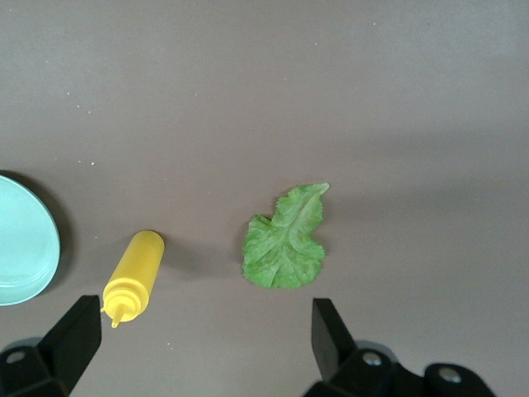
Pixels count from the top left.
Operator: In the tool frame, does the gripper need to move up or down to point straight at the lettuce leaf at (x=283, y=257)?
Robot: Go down.
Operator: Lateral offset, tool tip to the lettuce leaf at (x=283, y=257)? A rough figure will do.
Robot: Approximately 8 cm right.
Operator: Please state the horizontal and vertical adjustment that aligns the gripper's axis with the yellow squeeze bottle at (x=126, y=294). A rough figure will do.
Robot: Move 9 cm left and 8 cm down.
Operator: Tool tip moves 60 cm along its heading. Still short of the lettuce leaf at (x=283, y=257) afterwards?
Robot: Nope.
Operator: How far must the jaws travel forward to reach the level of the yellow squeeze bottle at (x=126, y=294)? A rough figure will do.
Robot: About 19 cm along the axis.
